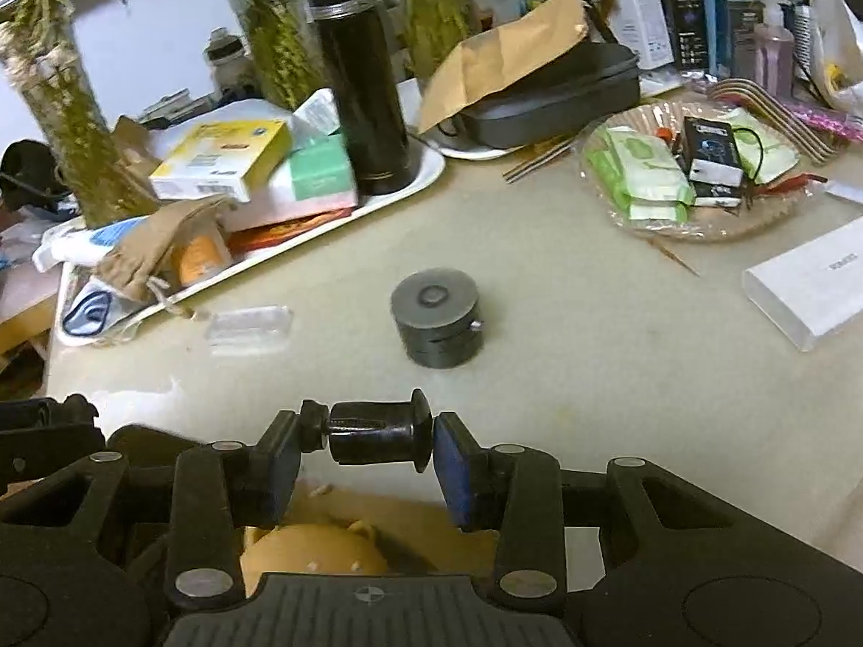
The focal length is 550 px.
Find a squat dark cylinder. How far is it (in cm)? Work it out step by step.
Location: (436, 320)
Edge pixels: (431, 268), (440, 369)
Size in the image = sqrt((440 - 431)^2 + (369 - 268)^2) = 101 px
True size ≈ 6.9 cm
Distance = focal length * true size / size in the image = 550 * 6.9 / 101 = 37.6 cm
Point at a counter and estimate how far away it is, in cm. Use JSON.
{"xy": [597, 371], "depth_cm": 32.9}
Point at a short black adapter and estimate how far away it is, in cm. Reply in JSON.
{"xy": [379, 434], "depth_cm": 12.4}
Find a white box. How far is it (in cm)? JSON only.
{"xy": [829, 283], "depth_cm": 28.6}
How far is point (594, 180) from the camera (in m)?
0.45
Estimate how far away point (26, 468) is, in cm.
15.3
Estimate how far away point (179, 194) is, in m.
0.50
